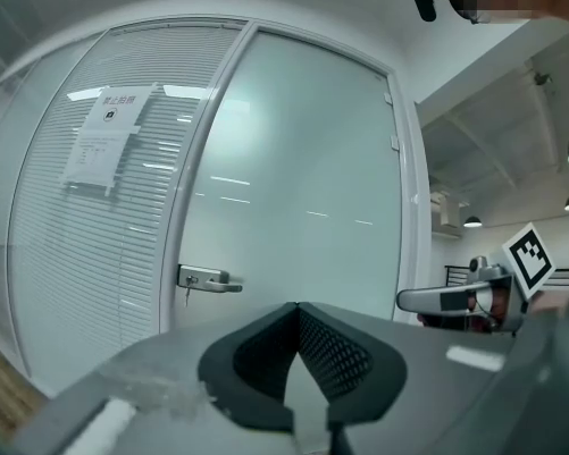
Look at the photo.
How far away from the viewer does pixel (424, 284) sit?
63.6 centimetres
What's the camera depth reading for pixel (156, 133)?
47.1 centimetres
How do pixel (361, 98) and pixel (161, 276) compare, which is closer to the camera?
pixel (161, 276)
